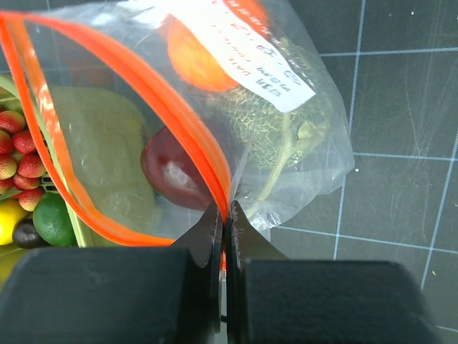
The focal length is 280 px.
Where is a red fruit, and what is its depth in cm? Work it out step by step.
Position in the image: (31, 168)
Edges: (31, 154), (31, 177)
Size in the image = 177 - 154 = 23 px
Actual size ≈ 3.7 cm
Distance from the camera = focal length × actual size / size in the image = 280 × 3.7 / 23 = 45.0 cm
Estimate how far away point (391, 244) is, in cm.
34.1
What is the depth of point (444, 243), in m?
0.32
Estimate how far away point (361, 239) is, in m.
0.35
